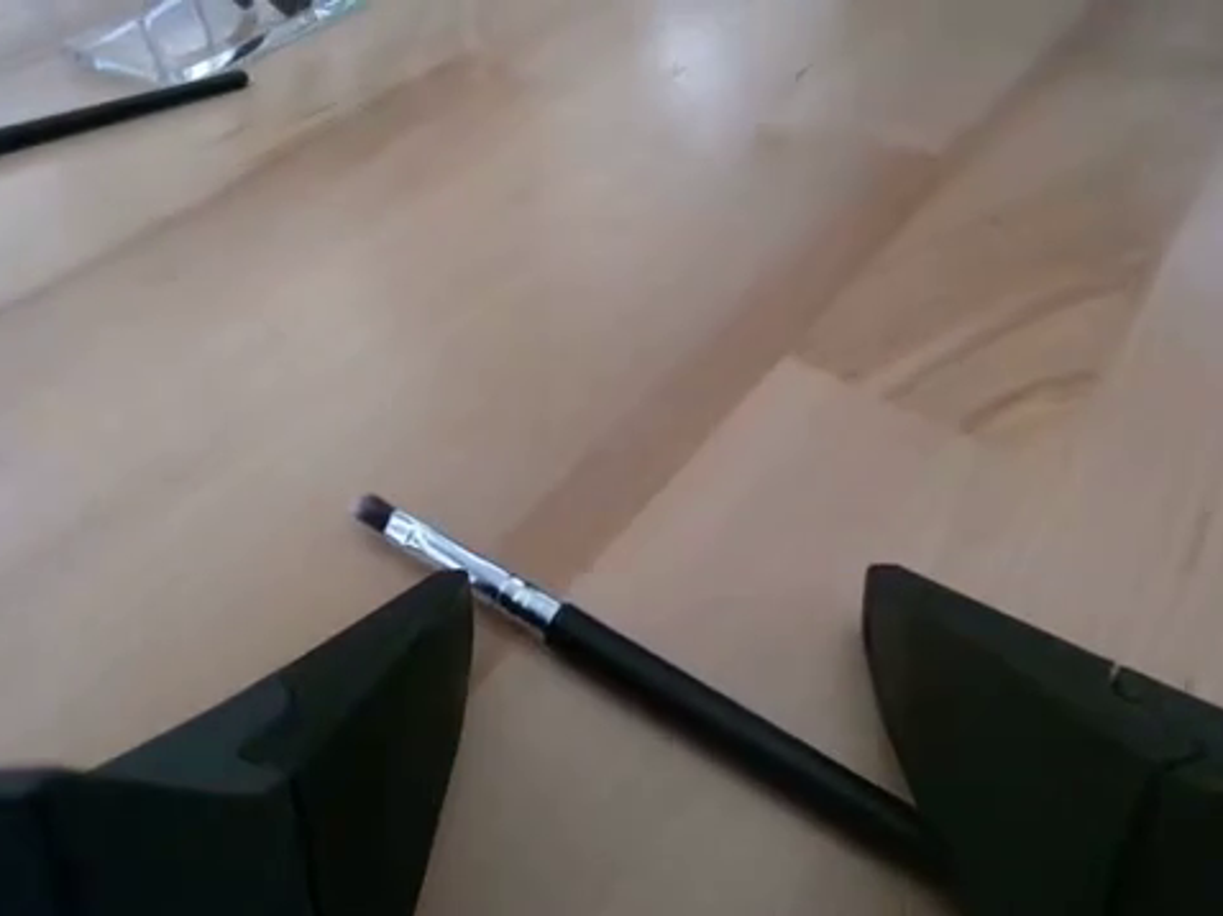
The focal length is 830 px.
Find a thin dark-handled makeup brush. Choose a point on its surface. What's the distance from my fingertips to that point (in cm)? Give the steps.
Where the fingertips would meet: pixel (674, 612), depth ≈ 11.0 cm
Thin dark-handled makeup brush: pixel (878, 820), depth ≈ 8.5 cm
Ahead = object depth − fingertip depth = 8.5 − 11.0 = -2.5 cm
Right of the fingertips ≈ 1.9 cm
Down from the fingertips ≈ 1.7 cm
Total distance = √(ahead² + right² + down²) = √((-2.5)² + 1.9² + 1.7²) = 3.6 cm
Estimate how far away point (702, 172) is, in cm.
16.4
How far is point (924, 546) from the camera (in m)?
0.106
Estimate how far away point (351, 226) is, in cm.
16.0
